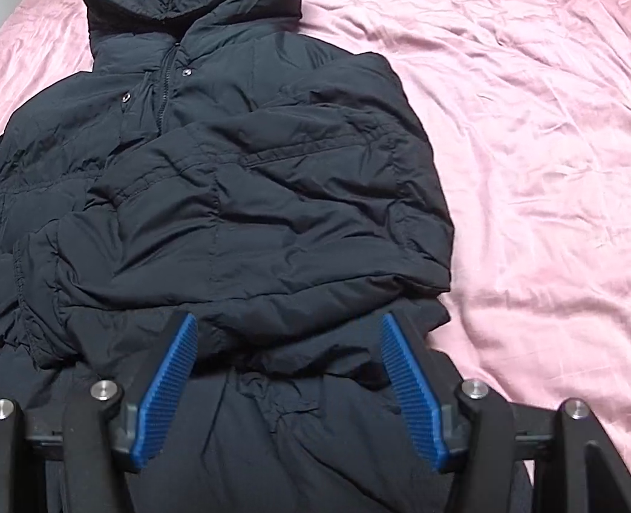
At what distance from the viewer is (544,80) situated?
35.6 centimetres

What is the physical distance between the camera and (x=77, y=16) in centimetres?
54.6

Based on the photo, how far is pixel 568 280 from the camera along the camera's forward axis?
10.49 inches

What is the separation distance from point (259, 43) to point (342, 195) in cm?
21.1

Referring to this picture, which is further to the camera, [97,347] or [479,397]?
[97,347]

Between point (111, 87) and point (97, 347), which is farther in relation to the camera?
point (111, 87)

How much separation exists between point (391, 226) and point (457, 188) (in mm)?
114

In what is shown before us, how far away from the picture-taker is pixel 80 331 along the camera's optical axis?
21.3 centimetres

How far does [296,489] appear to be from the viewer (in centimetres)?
18.1

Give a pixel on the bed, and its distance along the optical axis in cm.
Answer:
(567, 150), 31.9 cm

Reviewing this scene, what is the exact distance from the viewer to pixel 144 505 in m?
0.16

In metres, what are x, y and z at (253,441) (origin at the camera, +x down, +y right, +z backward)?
(0.108, -0.034, -0.195)

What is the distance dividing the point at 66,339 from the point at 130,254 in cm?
8.2

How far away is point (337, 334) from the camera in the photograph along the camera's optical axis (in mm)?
218

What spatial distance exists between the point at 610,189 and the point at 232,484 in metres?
0.42

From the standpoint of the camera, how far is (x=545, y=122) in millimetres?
334

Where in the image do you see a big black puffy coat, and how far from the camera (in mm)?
(235, 186), 241 mm

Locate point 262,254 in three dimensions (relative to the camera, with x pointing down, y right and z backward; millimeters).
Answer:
(-1, -32, -227)

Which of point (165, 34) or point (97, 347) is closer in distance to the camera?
point (97, 347)
